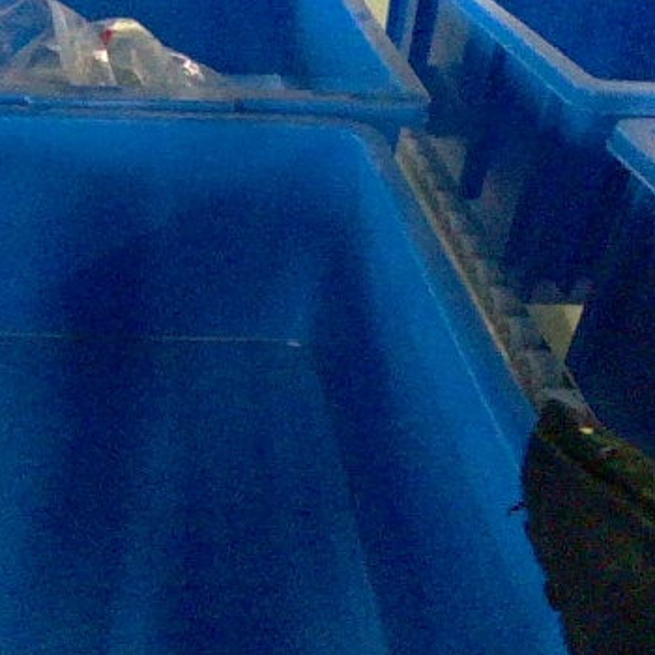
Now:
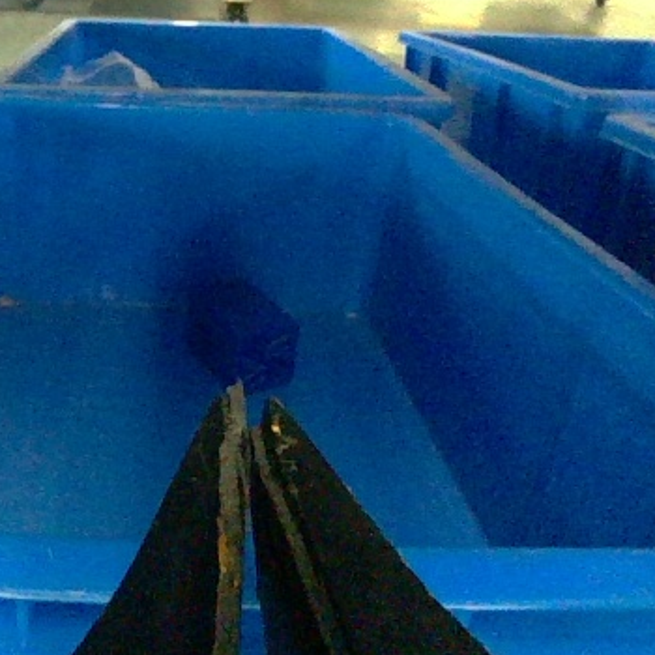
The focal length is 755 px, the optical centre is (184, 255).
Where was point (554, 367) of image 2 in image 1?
[489, 612]
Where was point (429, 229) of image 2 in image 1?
[372, 301]
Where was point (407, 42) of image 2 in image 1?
out of view
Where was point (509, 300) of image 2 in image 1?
[448, 474]
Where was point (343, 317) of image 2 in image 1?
[281, 351]
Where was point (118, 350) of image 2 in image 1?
[11, 408]
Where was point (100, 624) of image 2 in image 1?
on the gripper
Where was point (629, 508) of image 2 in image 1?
out of view
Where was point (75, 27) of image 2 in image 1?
out of view
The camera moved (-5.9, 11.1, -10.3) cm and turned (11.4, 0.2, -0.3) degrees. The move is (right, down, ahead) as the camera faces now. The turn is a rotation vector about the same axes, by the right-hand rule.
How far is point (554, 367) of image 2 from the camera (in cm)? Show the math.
In image 1: (489, 612)
Lens distortion: small
With the camera's turn undone = (489, 612) rotated by (-11.4, -0.2, 0.3) degrees = (522, 819)
Disparity in y = 819 - 367 = 452 px
Pixels from centre = 819 - 255 = 564 px
Depth = (focal length · move down - pixels from centre · move ahead) / disparity = (755 · 11.1 - 564 · (-10.3)) / 452 = (8380.5 - (-5809.2)) / 452 = 14189.7 / 452 = 31.4 cm
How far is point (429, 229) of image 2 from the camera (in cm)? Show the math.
In image 1: (372, 301)
Lens distortion: small
With the camera's turn undone = (372, 301) rotated by (-11.4, -0.2, 0.3) degrees = (375, 457)
Disparity in y = 457 - 229 = 228 px
Pixels from centre = 457 - 255 = 202 px
Depth = (focal length · move down - pixels from centre · move ahead) / disparity = (755 · 11.1 - 202 · (-10.3)) / 228 = (8380.5 - (-2080.6)) / 228 = 10461.1 / 228 = 45.9 cm
